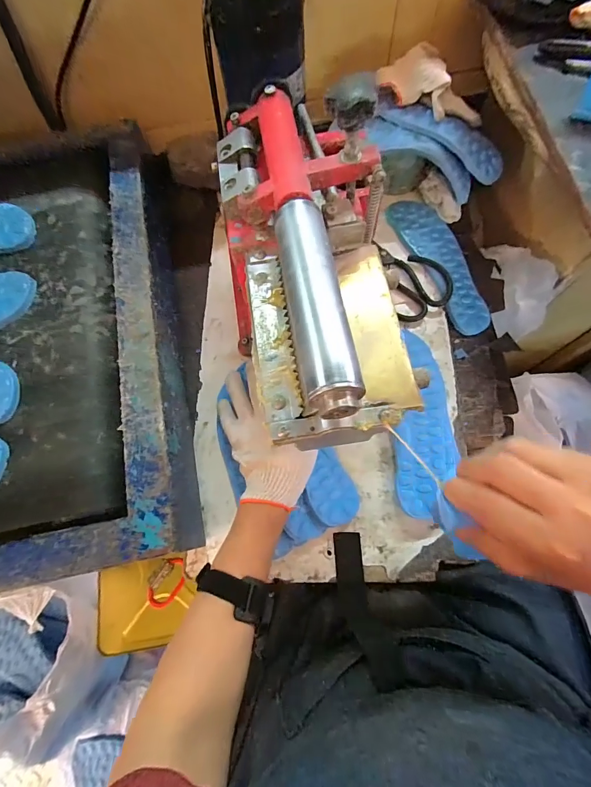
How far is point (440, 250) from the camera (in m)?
0.558
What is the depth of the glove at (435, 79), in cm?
48.9
